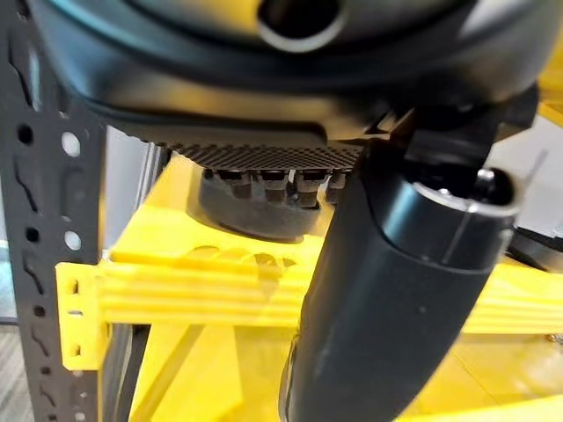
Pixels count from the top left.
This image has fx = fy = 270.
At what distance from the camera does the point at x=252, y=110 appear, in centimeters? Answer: 5.2
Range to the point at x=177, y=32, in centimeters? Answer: 4.1
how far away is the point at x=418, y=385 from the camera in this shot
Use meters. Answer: 0.061
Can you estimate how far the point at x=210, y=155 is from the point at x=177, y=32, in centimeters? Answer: 4.9
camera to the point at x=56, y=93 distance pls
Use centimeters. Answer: 14.8
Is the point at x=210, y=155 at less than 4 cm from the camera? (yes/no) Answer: no
